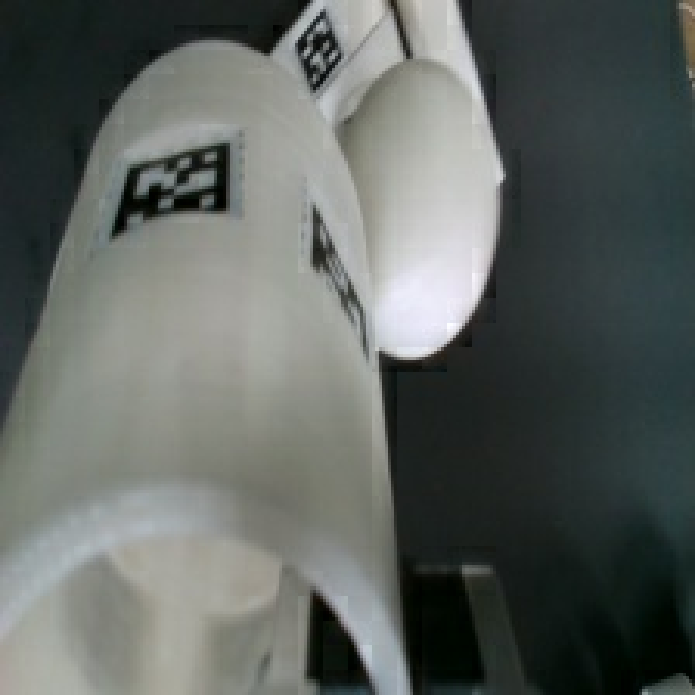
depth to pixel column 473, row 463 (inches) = 14.4
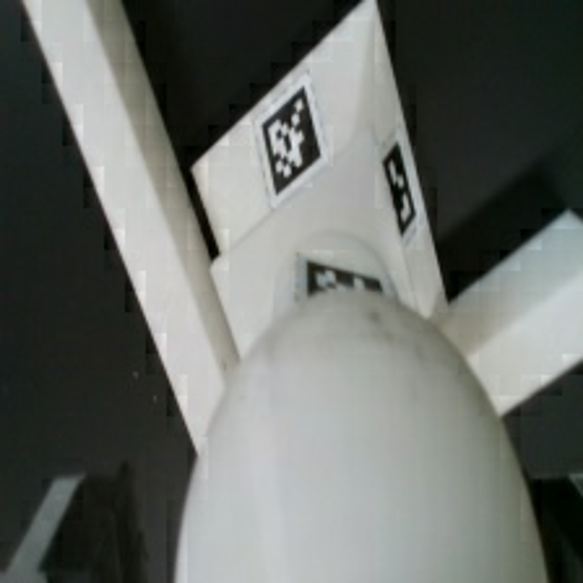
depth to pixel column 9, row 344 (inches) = 8.1
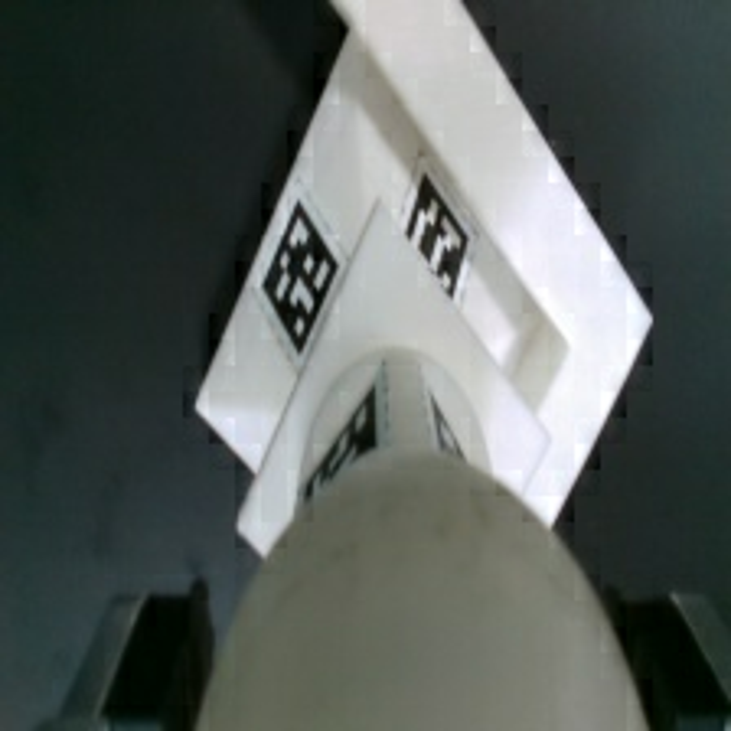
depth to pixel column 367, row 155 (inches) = 6.5
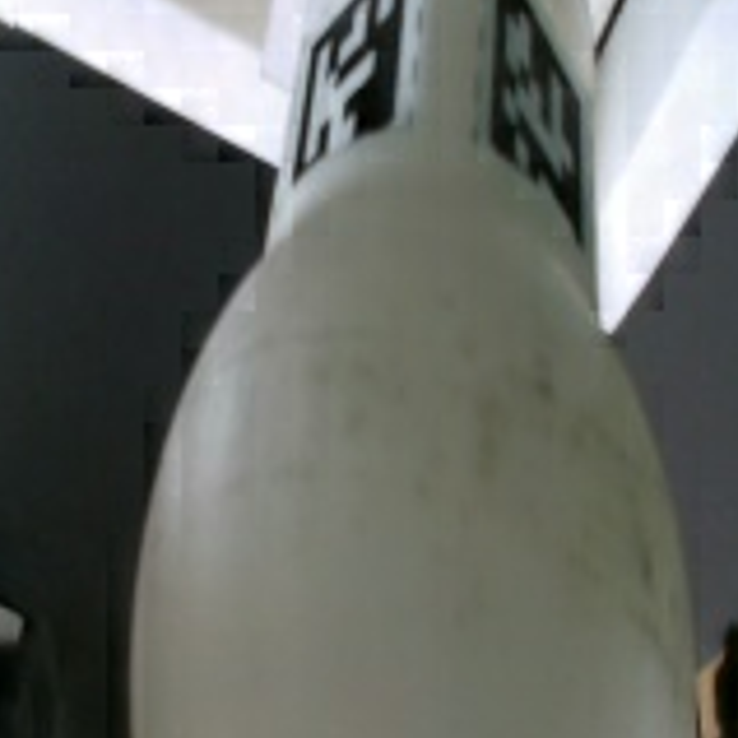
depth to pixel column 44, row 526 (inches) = 14.3
